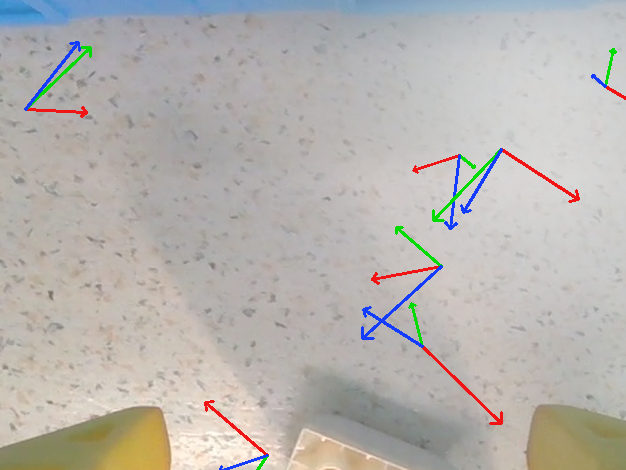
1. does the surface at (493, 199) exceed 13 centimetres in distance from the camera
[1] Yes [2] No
1
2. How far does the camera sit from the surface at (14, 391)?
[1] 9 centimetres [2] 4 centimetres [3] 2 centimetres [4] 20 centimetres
4
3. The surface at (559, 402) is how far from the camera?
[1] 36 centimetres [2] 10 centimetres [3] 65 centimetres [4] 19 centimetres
4
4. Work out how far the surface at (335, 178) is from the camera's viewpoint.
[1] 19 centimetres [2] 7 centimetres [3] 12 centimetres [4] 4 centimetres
1
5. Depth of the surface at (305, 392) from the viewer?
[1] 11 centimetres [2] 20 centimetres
2
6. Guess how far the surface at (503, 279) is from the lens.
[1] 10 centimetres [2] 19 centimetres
2
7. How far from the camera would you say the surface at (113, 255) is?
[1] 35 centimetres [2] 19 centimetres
2
